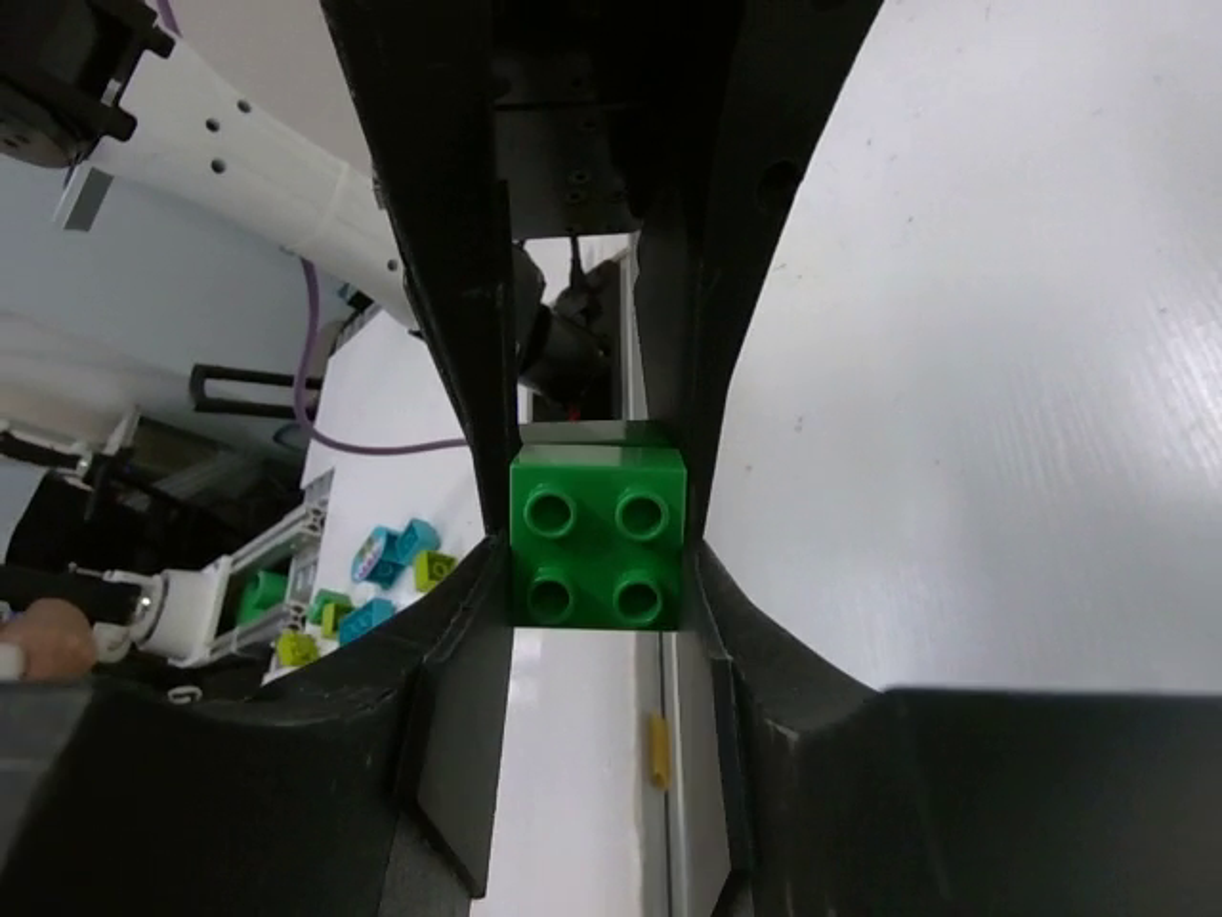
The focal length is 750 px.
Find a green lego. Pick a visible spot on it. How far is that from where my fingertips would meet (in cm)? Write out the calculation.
Where the fingertips would meet: pixel (598, 549), depth ≈ 14.9 cm
Green lego: pixel (596, 524), depth ≈ 13.7 cm
Forward = object depth − fingertip depth = 13.7 − 14.9 = -1.2 cm
Right of the fingertips ≈ 0.0 cm
Down from the fingertips ≈ -0.6 cm
Total distance = √(forward² + right² + down²) = √((-1.2)² + 0.0² + (-0.6)²) = 1.3 cm
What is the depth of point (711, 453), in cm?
15.3
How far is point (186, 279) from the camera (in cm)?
229.3
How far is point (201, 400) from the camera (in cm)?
139.9
